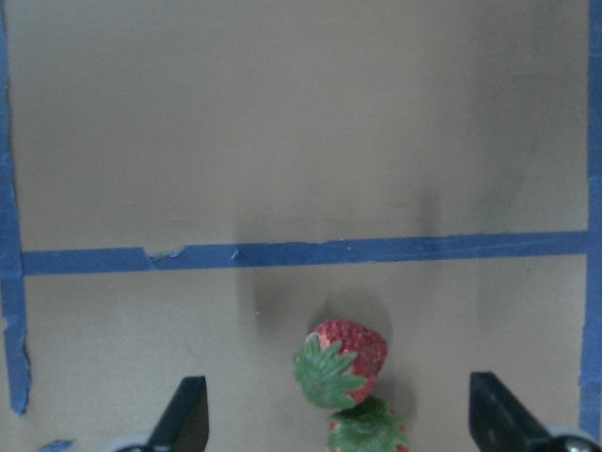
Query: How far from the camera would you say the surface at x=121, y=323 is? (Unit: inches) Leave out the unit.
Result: 7.1
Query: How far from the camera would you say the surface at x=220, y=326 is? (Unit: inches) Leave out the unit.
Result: 7.2
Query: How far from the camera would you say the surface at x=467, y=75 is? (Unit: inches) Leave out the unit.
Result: 7.0
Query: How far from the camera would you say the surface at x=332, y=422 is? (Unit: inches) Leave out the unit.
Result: 6.8
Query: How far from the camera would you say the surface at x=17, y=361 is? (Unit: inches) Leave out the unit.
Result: 7.1
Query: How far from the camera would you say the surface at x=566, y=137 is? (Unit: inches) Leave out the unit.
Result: 7.1
